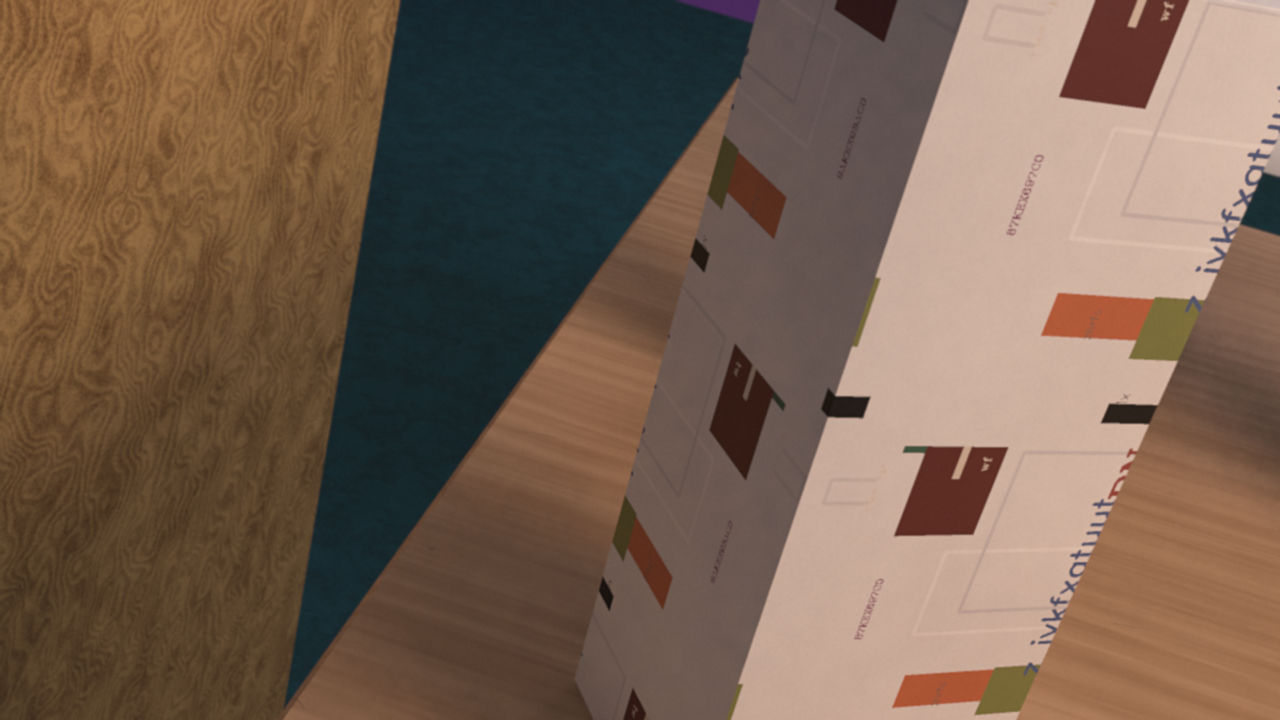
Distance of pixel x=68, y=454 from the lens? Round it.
70 centimeters
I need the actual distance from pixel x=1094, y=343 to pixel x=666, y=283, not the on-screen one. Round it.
33 centimeters
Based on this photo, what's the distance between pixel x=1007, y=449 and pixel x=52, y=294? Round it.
49 centimeters
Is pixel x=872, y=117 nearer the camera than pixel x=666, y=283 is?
yes
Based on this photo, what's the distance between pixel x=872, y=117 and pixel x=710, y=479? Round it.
9 centimeters
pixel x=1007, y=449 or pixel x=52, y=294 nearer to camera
pixel x=1007, y=449
